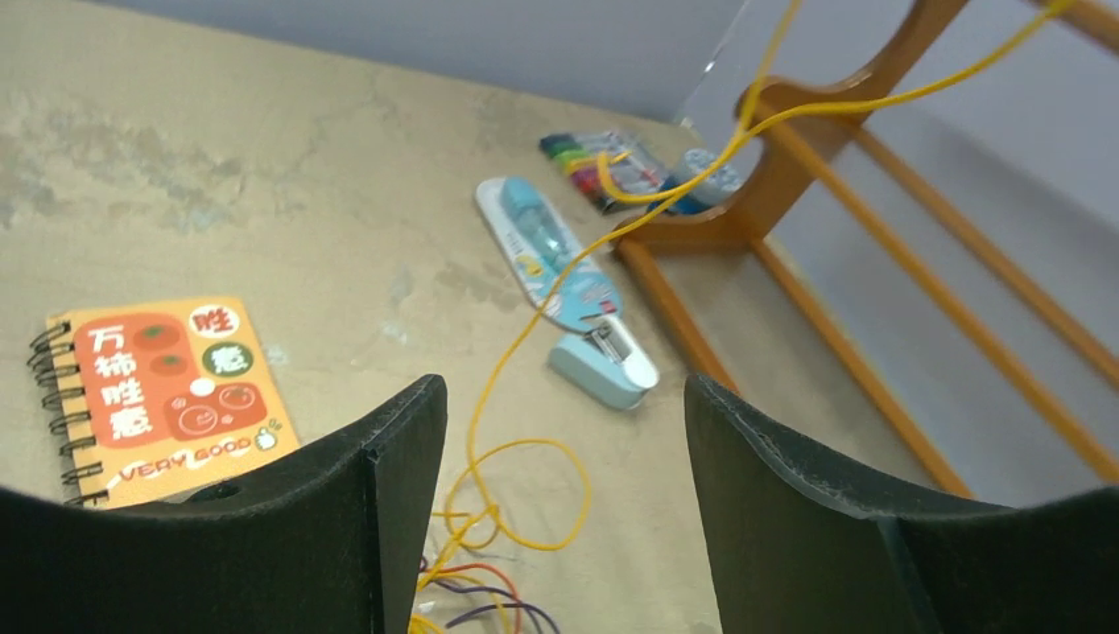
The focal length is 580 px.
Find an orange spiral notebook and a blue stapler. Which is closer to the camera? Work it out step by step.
Orange spiral notebook: pixel (165, 403), depth ≈ 25.4 cm
Blue stapler: pixel (599, 359), depth ≈ 36.7 cm
Compare the depths: 25.4 < 36.7
Closer to the camera: orange spiral notebook
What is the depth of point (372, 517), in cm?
9.3
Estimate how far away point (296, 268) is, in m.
0.347
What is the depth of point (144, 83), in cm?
39.5
